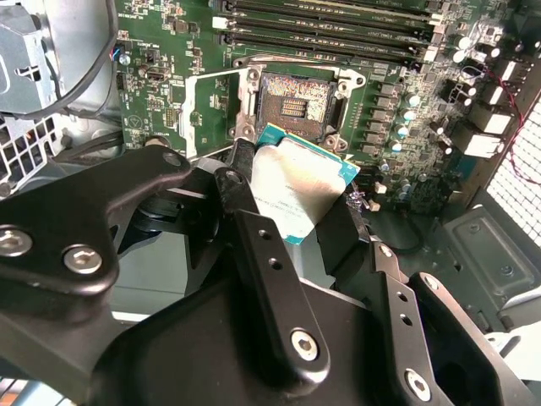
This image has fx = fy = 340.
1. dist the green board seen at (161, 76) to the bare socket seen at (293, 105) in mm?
105 mm
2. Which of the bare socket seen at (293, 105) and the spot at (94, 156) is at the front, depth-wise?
The bare socket seen at (293, 105)
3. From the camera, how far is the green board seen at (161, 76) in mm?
258 mm
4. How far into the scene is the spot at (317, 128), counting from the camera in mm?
281 mm
